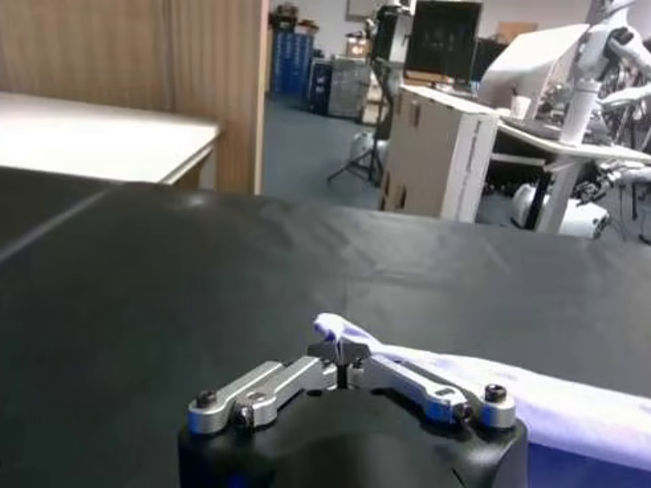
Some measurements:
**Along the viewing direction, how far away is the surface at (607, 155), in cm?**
133.6 cm

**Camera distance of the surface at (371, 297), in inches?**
16.9 in

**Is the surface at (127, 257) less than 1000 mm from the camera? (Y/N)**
Y

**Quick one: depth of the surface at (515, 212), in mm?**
3134 mm

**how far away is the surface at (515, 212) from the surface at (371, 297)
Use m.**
3.021 m

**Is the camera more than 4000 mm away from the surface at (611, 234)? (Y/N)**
N

